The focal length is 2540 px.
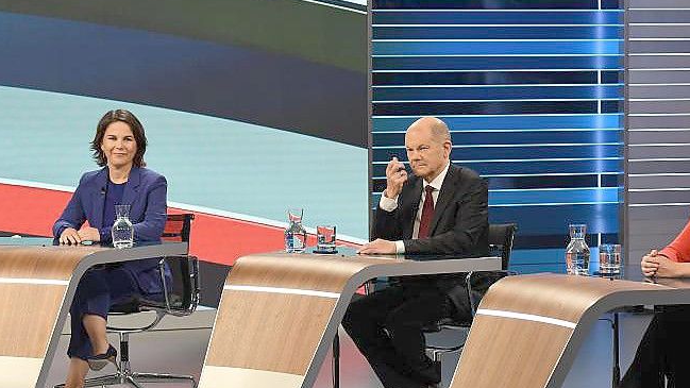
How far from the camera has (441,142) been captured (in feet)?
33.2

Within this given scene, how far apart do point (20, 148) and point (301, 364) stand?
687cm

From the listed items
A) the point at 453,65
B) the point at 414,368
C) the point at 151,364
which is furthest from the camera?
the point at 453,65

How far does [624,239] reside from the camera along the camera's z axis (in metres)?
16.1

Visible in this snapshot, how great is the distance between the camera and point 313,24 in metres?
15.5

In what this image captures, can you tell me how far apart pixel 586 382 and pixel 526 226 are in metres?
3.97

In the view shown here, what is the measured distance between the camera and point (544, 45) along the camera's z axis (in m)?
15.9

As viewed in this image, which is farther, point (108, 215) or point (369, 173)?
point (369, 173)

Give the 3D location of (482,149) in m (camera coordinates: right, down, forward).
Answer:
(0.86, -0.28, 15.96)

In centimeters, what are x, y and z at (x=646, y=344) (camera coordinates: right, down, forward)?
(100, 50, 843)

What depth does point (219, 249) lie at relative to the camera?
15.6m

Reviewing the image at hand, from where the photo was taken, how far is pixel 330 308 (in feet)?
28.3

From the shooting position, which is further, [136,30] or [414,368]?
[136,30]

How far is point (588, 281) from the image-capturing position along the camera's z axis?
785 cm

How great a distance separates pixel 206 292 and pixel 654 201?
9.51 ft

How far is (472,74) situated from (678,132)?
1.38 meters

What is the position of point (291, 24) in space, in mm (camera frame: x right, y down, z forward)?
(-325, -1032, 15494)

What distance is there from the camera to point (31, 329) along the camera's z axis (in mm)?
9437

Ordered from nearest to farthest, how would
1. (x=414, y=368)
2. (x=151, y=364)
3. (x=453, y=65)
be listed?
(x=414, y=368), (x=151, y=364), (x=453, y=65)

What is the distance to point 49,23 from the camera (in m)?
15.1

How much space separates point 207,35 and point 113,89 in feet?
2.23

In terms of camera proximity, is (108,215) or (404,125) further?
(404,125)

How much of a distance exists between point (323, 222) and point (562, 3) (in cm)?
207
